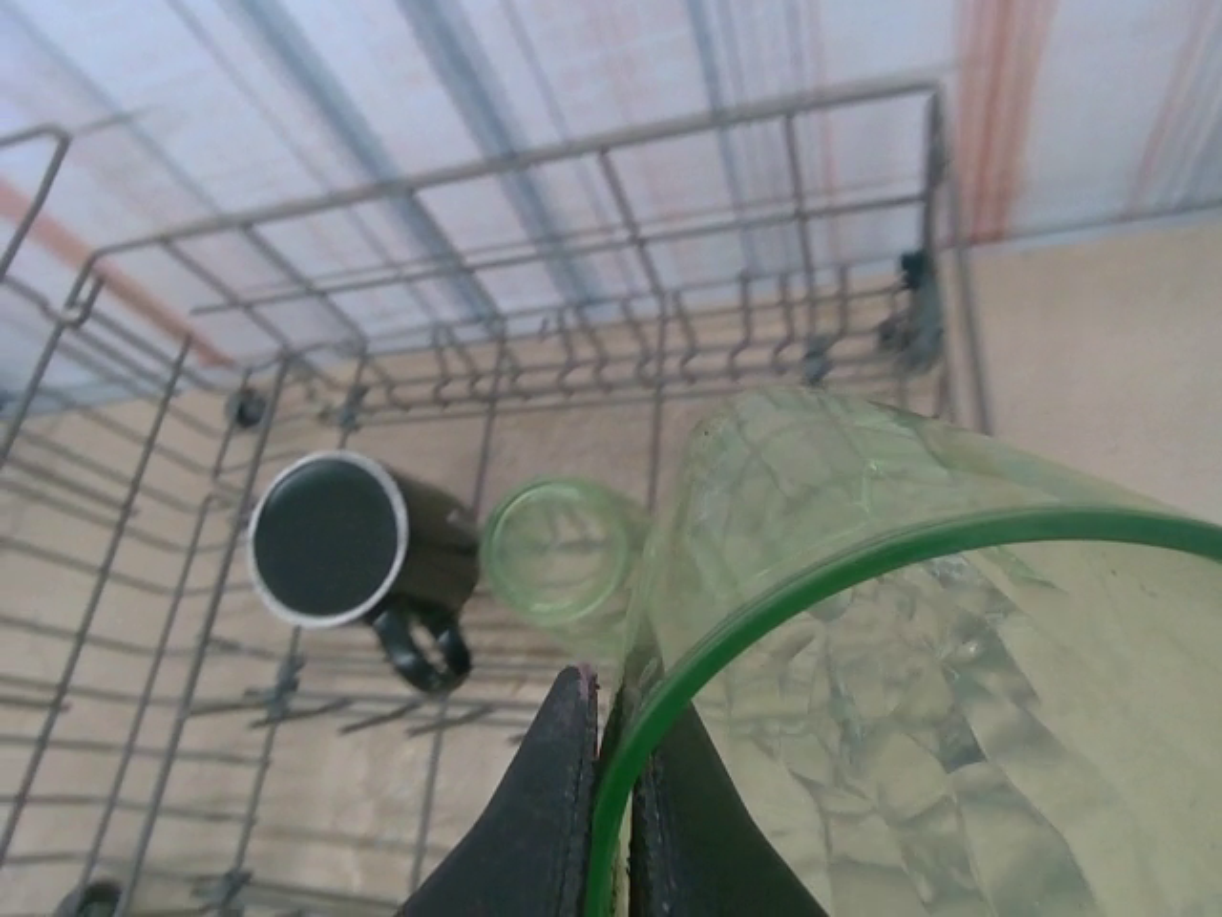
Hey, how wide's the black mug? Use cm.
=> 7.2
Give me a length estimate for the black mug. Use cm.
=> 11.3
